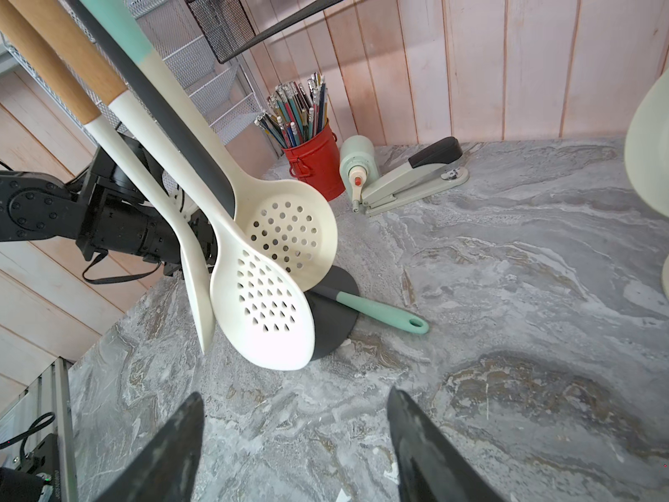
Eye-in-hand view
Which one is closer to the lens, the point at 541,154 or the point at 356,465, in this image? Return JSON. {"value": "point at 356,465"}
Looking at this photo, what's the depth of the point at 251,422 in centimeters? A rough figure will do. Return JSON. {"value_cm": 31}
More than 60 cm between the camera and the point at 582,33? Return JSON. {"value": false}
